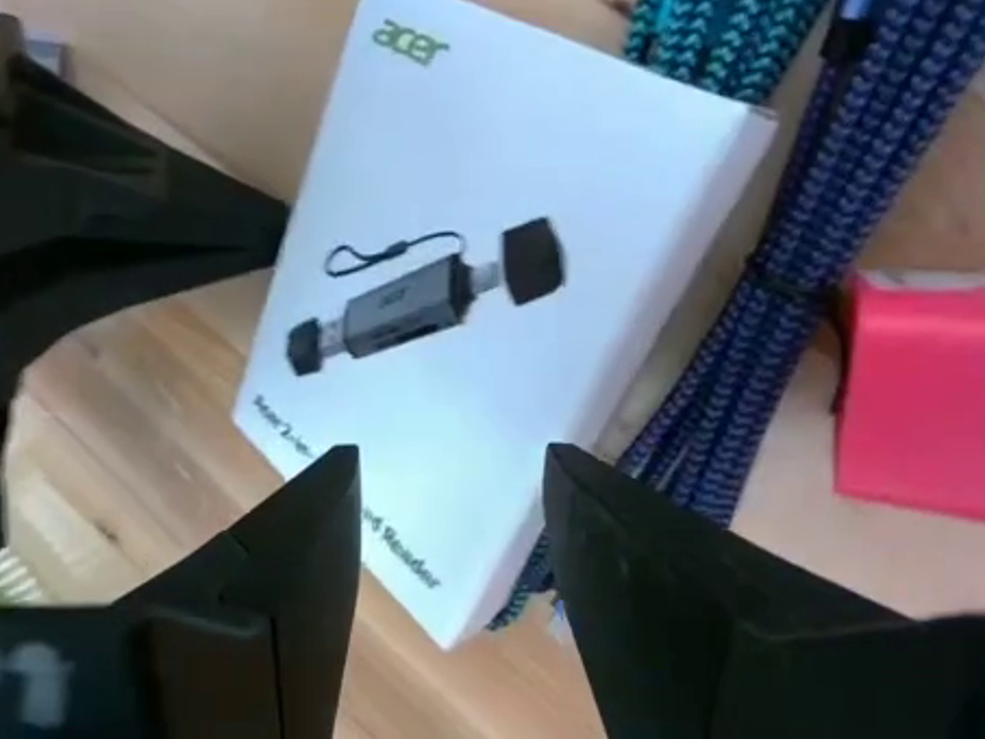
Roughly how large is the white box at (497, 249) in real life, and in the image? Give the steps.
Physical size ≈ 11.4 cm
Edge pixels: (376, 574), (574, 45)
Apparent size = sqrt((574 - 376)^2 + (574 - 45)^2) = 565 px
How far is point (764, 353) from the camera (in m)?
0.121
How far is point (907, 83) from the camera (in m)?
0.102
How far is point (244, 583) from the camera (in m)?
0.064
